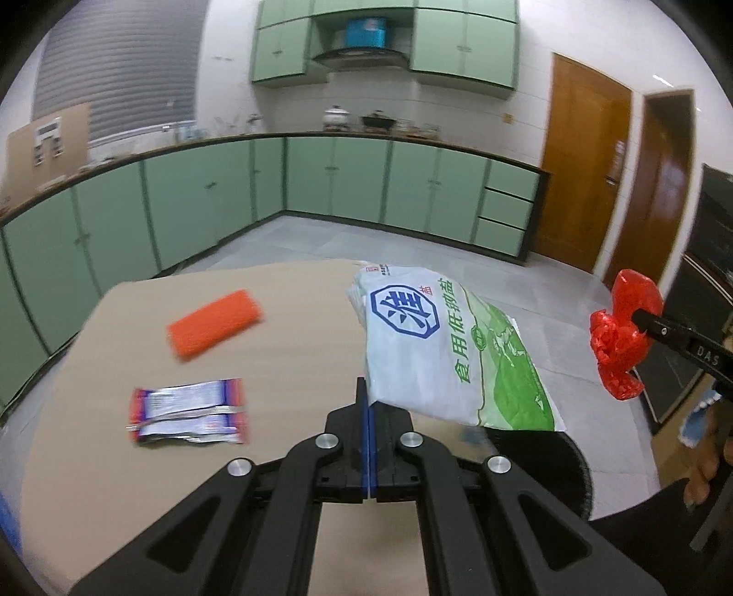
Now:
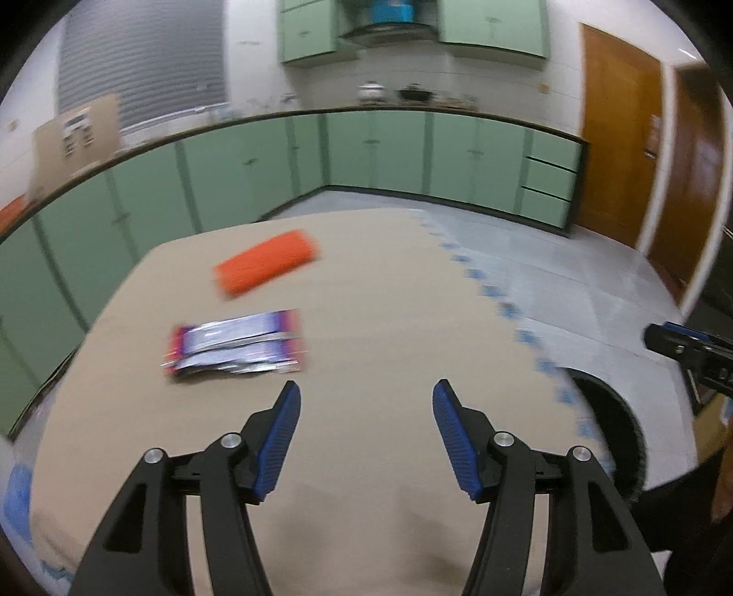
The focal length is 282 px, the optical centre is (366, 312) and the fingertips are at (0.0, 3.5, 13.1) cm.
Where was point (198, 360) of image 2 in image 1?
[158, 428]
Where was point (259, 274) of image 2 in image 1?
[209, 338]
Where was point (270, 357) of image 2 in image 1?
[220, 430]
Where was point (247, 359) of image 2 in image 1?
[200, 430]
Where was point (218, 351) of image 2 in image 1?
[175, 421]
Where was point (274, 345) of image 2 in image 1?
[223, 418]
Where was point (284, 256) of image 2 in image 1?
[232, 319]
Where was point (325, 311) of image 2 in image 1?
[268, 382]
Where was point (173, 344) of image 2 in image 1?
[135, 408]
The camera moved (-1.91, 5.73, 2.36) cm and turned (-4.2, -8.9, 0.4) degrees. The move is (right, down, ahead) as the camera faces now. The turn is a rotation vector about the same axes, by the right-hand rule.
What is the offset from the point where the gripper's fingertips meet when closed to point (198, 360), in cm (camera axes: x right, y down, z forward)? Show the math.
In image 1: (158, 428)
Lens distortion: too large to triangulate
Depth: about 21.6 cm
Right of the camera: about -15.0 cm
Down from the camera: about 4.3 cm
From the fingertips = (right, down, depth) - fingertips = (-15.0, 4.3, 21.6) - (0.0, 3.5, 13.1) = (-15.0, 0.8, 8.5) cm
Between the fingers? no
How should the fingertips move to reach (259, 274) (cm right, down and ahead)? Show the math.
In image 1: (209, 338)
Lens distortion: too large to triangulate
Depth: about 31.9 cm
Right of the camera: about -12.8 cm
Down from the camera: about -4.5 cm
From the fingertips = (right, down, depth) - fingertips = (-12.8, -4.5, 31.9) - (0.0, 3.5, 13.1) = (-12.8, -8.0, 18.8) cm
Between the fingers? no
